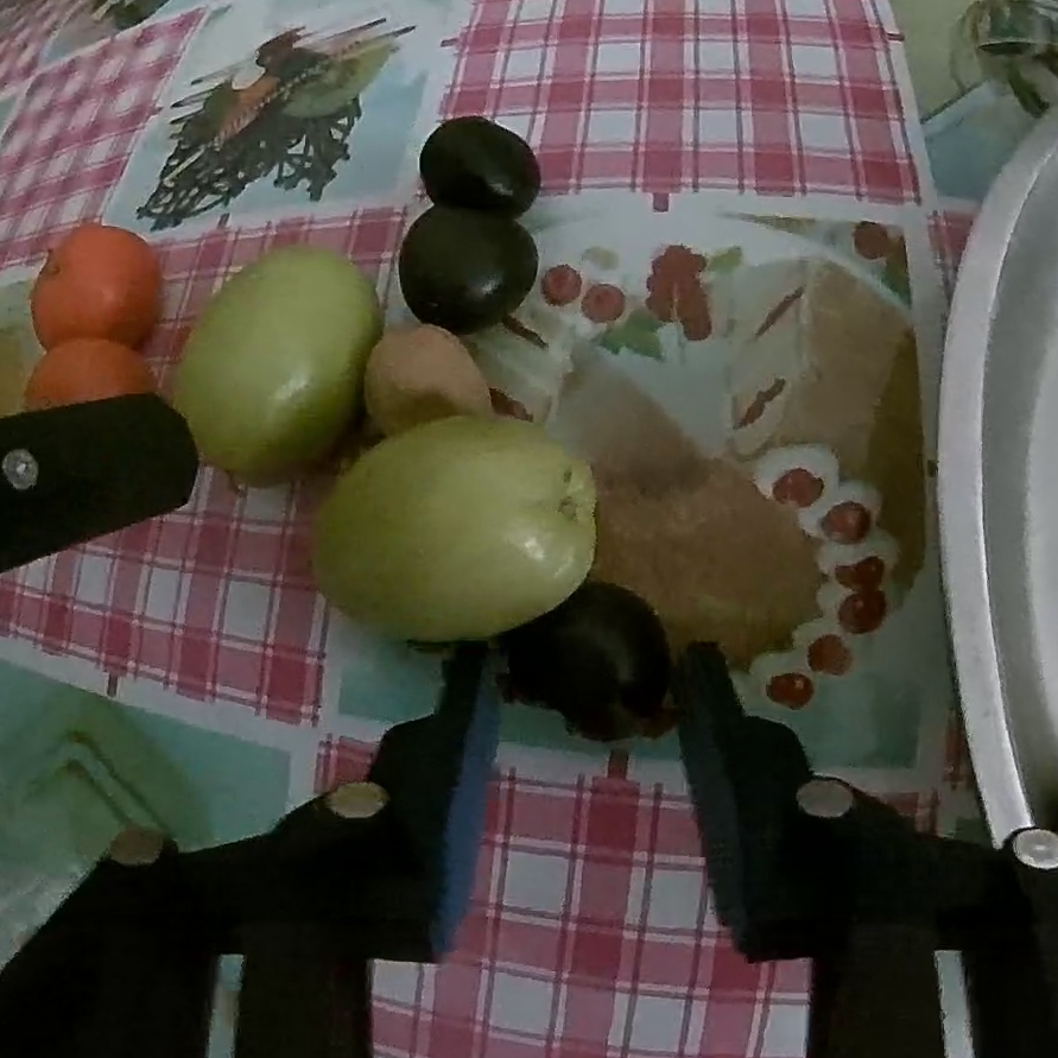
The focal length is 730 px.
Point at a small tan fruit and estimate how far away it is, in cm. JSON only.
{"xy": [420, 375], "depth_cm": 13.1}
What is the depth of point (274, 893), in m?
0.06
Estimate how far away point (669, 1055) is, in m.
0.11
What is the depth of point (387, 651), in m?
0.14
